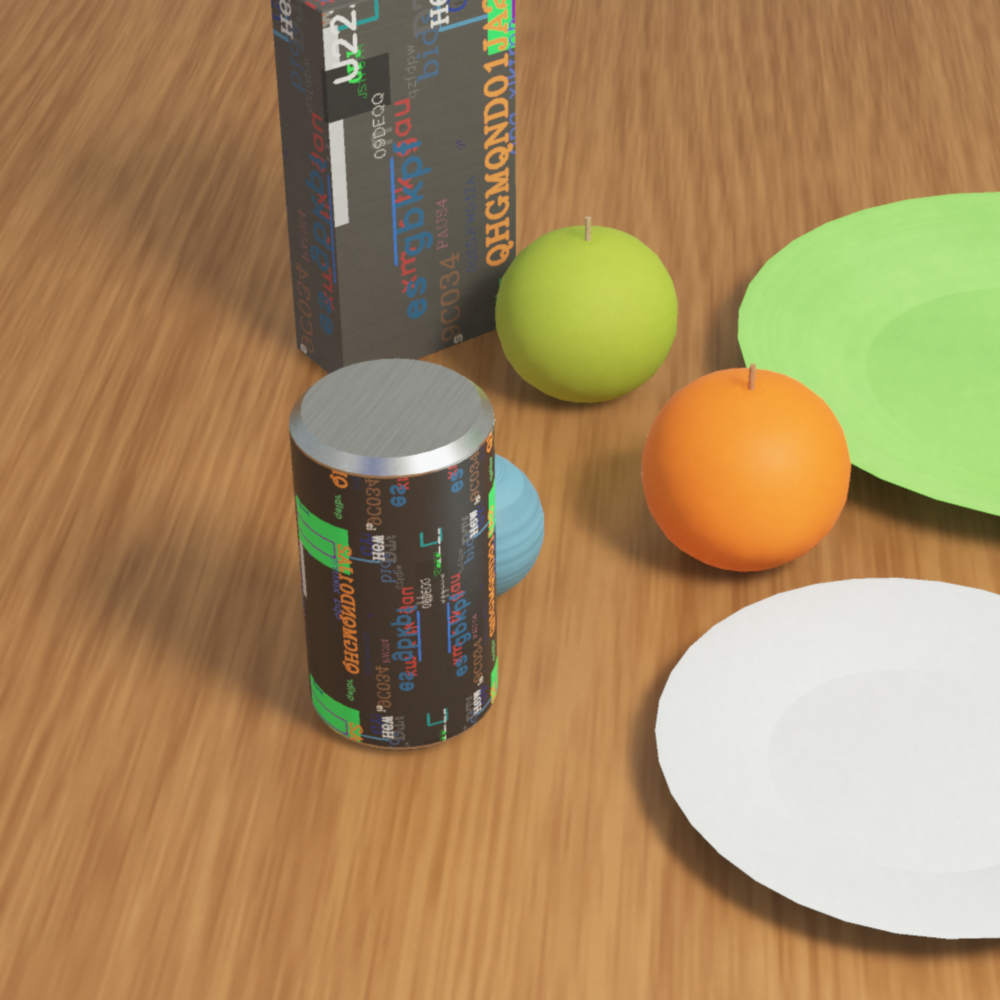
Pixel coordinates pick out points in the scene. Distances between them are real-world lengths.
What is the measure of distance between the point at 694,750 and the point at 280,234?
1.378 ft

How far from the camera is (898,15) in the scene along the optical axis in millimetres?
1233

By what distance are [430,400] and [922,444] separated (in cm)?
26.9

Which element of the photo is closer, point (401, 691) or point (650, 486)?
point (401, 691)

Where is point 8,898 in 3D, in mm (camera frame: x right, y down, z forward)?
(-156, 127, 671)

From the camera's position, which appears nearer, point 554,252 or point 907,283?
point 554,252

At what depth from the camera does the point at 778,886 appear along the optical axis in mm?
652

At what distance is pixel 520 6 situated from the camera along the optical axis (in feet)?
4.097

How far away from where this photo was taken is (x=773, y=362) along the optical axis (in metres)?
0.890

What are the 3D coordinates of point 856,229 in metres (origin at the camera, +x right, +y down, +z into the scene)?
(0.165, -0.125, 0.981)

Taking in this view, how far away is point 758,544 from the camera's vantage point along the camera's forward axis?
2.528 feet

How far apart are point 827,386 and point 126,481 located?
0.294m

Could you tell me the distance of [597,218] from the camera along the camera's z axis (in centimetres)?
103.5

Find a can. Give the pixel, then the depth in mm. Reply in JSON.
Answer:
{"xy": [397, 551], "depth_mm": 671}

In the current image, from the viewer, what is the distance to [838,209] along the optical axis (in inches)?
40.97

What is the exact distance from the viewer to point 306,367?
92.6 cm

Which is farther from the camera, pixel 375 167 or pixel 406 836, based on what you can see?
pixel 375 167

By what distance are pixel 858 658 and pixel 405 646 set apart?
0.170 meters
